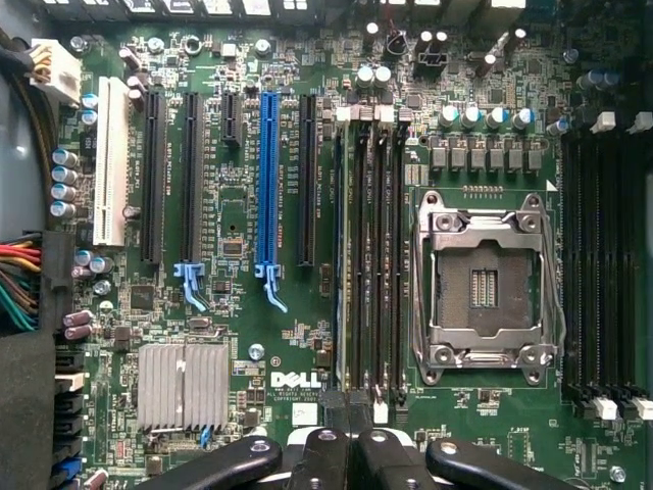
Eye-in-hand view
Question: Tell me the distance from the viewpoint to the spot at x=413, y=475. Answer in cm. Round it. Reply in plain English.
Answer: Maybe 8 centimetres.

Question: Are the camera and the motherboard at pixel x=255, y=337 separated by more than 46 centimetres? Reply YES or NO.
Answer: NO

Question: In this picture, how far from the camera is the spot at x=338, y=454 (cm)? Round it. Reply in plain English.
Answer: Somewhere near 9 centimetres.

Question: Depth of the spot at x=479, y=472 from the viewer (cm)? Round it. Reply in plain English.
Answer: It's about 8 centimetres away.

Question: How far into the scene is the spot at x=312, y=106, counting from the camera (cm)? Round it. Reply in plain English.
Answer: I'd estimate 21 centimetres.

Question: How far from the camera would you say the spot at x=542, y=61 is (cm)? Round it. Reply in plain English.
Answer: Close to 22 centimetres.

Question: What distance separates the spot at x=479, y=472 from the spot at x=542, y=61 (cm)? Round it. Reply in plain English.
Answer: Looks like 23 centimetres.

Question: Determine whether the spot at x=417, y=309 is located at a distance greater than 40 centimetres from the camera. Reply YES or NO.
Answer: NO

